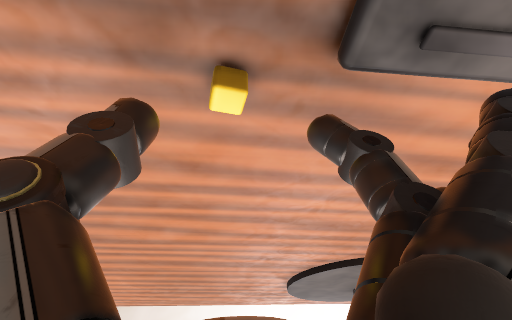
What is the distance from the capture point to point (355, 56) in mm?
161

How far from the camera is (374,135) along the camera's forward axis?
0.470 feet

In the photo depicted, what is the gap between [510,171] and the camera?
2.77 inches

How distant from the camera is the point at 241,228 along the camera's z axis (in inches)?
15.40

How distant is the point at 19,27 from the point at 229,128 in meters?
0.139

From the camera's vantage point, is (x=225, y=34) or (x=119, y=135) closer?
(x=119, y=135)

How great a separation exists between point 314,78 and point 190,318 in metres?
2.861

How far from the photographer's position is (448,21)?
146 millimetres

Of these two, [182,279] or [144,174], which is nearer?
[144,174]

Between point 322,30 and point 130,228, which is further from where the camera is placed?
point 130,228

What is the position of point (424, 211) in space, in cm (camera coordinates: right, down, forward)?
(5.9, 1.8, 10.1)

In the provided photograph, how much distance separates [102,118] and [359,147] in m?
0.115

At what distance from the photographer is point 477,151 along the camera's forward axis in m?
0.088

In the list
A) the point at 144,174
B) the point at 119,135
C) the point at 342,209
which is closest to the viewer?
the point at 119,135

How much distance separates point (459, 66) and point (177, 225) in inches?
13.17

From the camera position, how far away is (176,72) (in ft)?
0.613

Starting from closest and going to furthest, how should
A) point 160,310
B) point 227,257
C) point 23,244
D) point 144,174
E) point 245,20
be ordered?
1. point 23,244
2. point 245,20
3. point 144,174
4. point 227,257
5. point 160,310

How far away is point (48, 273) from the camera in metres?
0.067

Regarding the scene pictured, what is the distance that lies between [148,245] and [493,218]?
17.50 inches

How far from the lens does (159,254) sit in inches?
18.33

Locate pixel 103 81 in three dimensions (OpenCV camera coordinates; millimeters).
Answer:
(-100, -52, 191)

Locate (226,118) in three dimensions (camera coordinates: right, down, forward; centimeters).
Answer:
(-2.3, -3.2, 22.2)

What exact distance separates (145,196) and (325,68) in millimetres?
230
